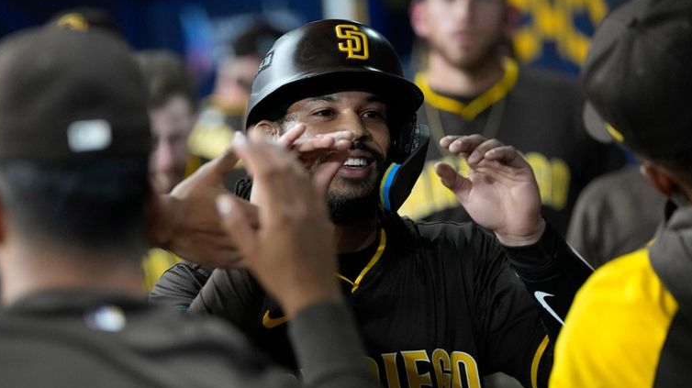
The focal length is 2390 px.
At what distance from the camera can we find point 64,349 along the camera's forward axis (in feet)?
10.5

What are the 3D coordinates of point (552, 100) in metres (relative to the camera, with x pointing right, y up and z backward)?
(0.90, 0.41, -10.43)

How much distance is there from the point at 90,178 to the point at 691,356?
1289mm

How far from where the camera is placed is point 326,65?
6336mm

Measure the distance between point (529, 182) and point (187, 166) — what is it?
6.44 m

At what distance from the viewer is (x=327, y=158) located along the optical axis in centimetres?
517

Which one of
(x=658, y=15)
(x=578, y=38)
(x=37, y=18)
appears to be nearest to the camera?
(x=658, y=15)

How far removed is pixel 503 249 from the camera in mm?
6012

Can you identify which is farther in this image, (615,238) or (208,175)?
(615,238)

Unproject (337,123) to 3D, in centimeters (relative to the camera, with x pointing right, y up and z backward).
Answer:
(-2, 19, -647)

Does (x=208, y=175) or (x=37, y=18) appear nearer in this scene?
(x=208, y=175)

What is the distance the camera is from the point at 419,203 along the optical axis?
9766mm

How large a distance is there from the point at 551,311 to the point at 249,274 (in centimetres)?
83

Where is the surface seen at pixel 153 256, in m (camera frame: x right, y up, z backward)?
(-0.88, -0.29, -10.98)

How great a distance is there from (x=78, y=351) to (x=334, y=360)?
525 millimetres

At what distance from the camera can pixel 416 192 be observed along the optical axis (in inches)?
388

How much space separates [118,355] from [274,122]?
11.6ft

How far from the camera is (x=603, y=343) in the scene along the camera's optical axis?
4.23 meters

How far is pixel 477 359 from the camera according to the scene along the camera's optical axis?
6.02 metres

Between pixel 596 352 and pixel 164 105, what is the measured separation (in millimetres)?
7363

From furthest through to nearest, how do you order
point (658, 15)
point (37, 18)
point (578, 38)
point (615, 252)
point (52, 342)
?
point (37, 18) → point (578, 38) → point (615, 252) → point (658, 15) → point (52, 342)

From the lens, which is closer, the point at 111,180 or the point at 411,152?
the point at 111,180

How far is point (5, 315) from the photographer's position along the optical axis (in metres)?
3.29
